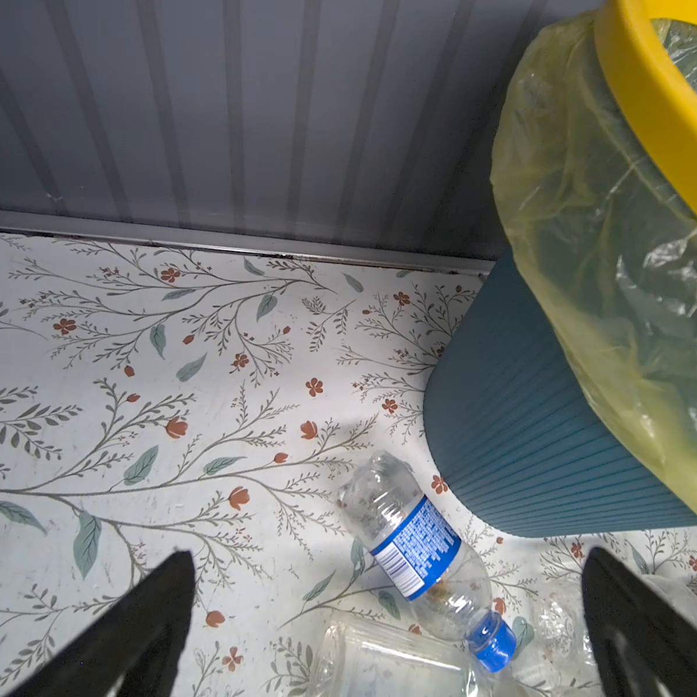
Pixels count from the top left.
Does the end effector need a leftward or rightward shift to align with the blue-labelled bottle?
=> right
Tell me how much farther the gripper must advance to line up with the blue-labelled bottle. Answer in inches. No need to be exact.
=> 5
